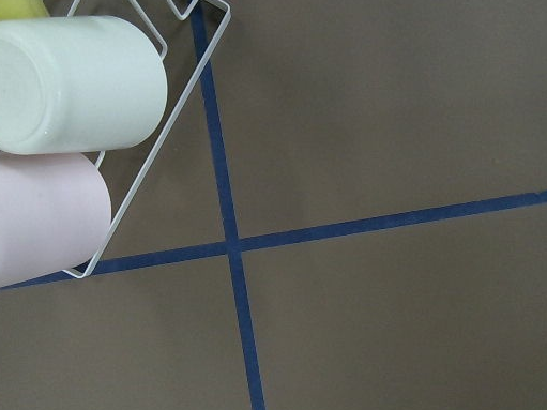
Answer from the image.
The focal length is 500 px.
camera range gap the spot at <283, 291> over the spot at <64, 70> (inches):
6
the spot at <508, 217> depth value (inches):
15
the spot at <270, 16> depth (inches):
15
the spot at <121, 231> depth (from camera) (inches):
15
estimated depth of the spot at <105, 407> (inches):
14
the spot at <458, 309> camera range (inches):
15
